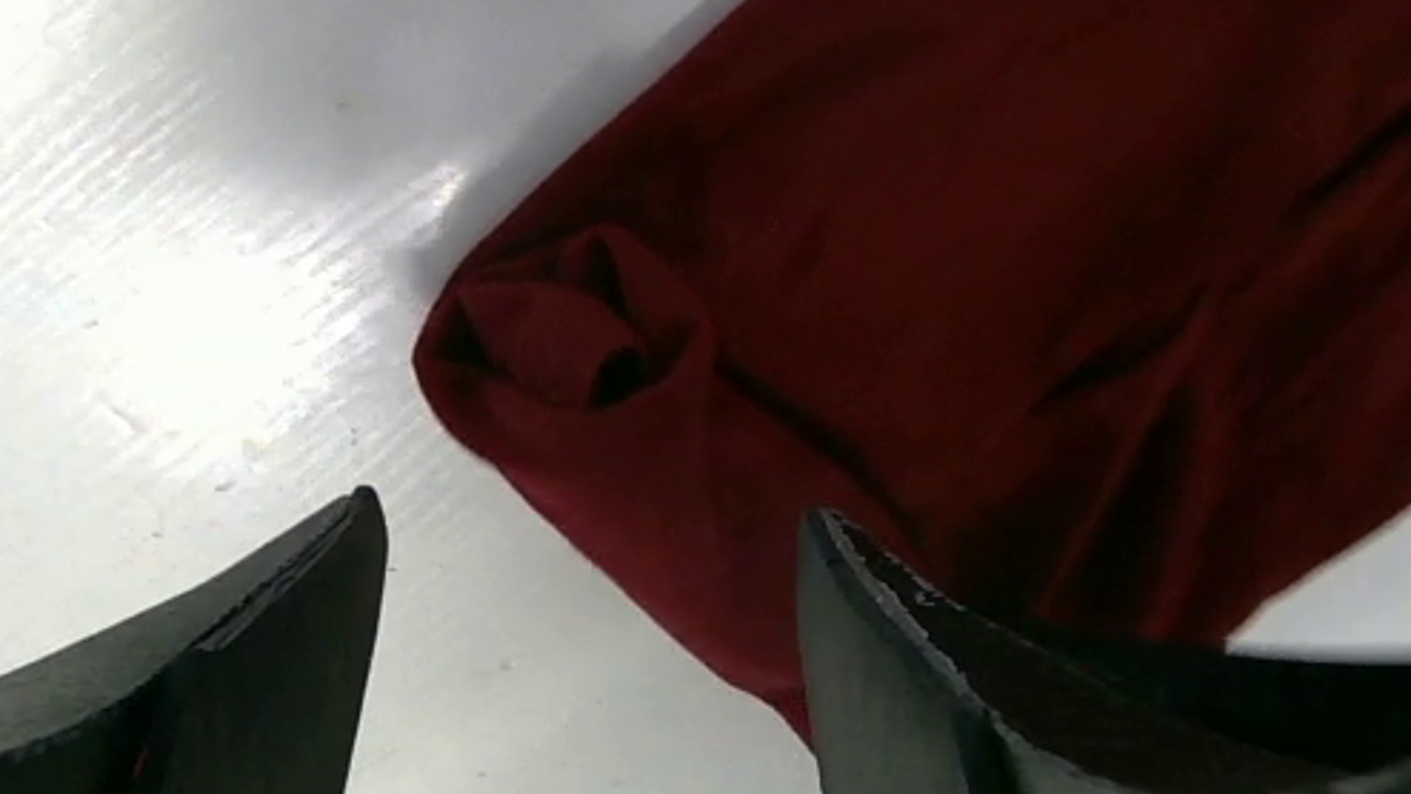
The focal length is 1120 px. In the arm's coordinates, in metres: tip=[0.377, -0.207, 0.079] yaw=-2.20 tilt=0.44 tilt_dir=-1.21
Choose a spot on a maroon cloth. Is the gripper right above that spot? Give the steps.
Maroon cloth: pixel (1083, 232)
Where the gripper would land: (525, 350)
Offset right in the image ≈ 0.112 m
Offset up in the image ≈ 0.010 m
Image right, in the arm's axes = (cos(yaw), sin(yaw)) = (cos(-2.20), sin(-2.20)) = (-0.589, -0.808)
Image up, in the arm's axes = (-sin(yaw), cos(yaw)) = (0.808, -0.589)
Move = offset right × image right + offset up × image up = 0.112 × (-0.589, -0.808) + 0.010 × (0.808, -0.589) = (-0.058, -0.096) m
Goal = tip + move = (0.377, -0.207) + (-0.058, -0.096) = (0.319, -0.303) m
Length of the move = √((-0.058)² + (-0.096)²) = 0.112 m
Lined up (within 0.02 m)? 0.112 ≥ 0.02, so no
